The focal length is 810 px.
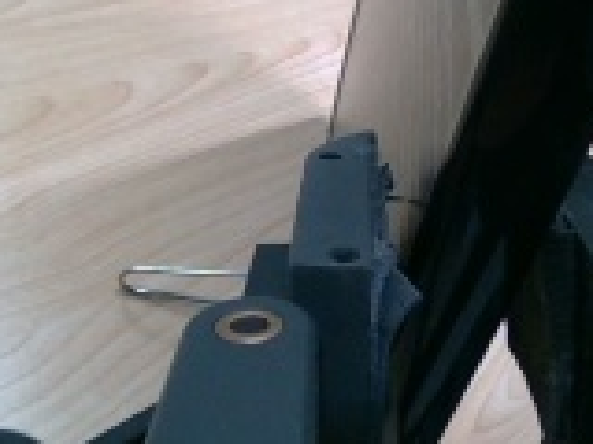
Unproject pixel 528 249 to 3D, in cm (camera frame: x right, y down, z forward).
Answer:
(2.4, 0.3, 8.1)

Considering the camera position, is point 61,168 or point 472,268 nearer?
point 472,268

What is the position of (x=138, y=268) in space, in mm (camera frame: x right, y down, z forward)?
(-60, 18, 319)

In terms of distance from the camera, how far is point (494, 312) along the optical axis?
0.085 m

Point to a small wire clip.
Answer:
(183, 283)

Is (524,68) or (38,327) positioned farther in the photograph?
(38,327)

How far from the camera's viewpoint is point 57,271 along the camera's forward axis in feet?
0.991

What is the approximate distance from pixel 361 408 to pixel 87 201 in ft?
0.860

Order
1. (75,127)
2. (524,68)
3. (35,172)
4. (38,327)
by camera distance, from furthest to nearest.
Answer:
(75,127) > (35,172) > (38,327) > (524,68)

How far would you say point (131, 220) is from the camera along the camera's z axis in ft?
1.091

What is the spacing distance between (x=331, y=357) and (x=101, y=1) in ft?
1.195

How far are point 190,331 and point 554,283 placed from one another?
0.039m

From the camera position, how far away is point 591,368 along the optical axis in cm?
8.0

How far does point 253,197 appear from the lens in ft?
1.226

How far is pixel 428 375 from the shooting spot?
91 millimetres

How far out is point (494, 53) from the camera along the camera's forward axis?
71 millimetres

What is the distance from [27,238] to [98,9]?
150 millimetres

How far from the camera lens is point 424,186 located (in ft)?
0.287
